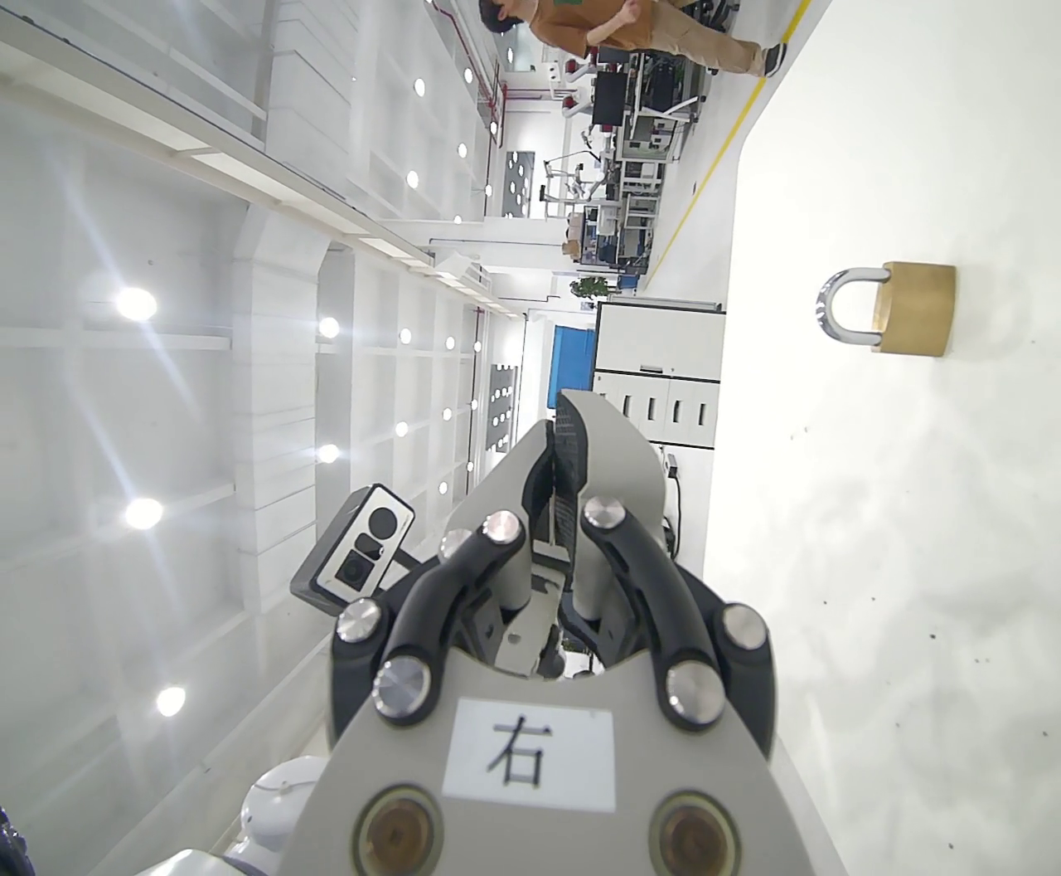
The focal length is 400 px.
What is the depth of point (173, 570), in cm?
269.3
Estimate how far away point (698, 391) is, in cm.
205.5
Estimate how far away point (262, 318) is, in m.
3.16
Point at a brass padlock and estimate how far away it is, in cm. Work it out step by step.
Position in the image: (905, 309)
Edge pixels: (816, 301), (954, 312)
Apparent span = √((954 − 816)² + (312 − 301)²) = 138 px
Physical span ≈ 6.4 cm
Distance = focal length × physical span / apparent span = 400 × 6.4 / 138 = 18.6 cm
